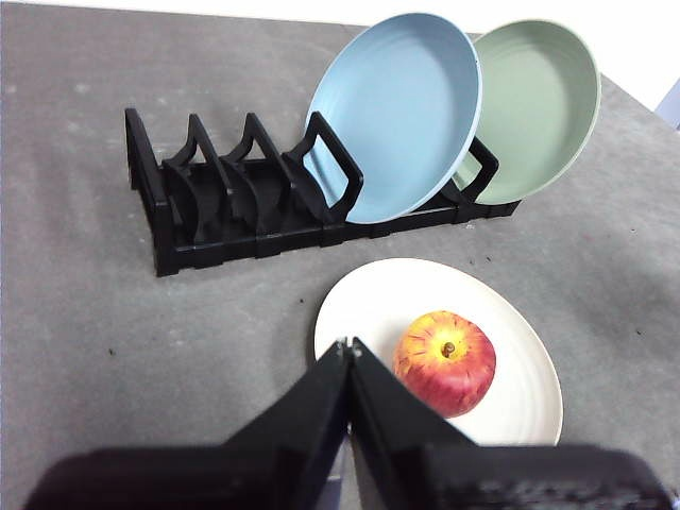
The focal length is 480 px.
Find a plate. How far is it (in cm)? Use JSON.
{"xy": [397, 96], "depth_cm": 46.6}
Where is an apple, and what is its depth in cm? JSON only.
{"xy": [444, 356], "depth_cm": 32.8}
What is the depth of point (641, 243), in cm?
60.9
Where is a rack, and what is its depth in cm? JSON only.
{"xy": [218, 209], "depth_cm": 39.5}
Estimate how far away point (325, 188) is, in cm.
49.7
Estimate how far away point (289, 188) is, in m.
0.395
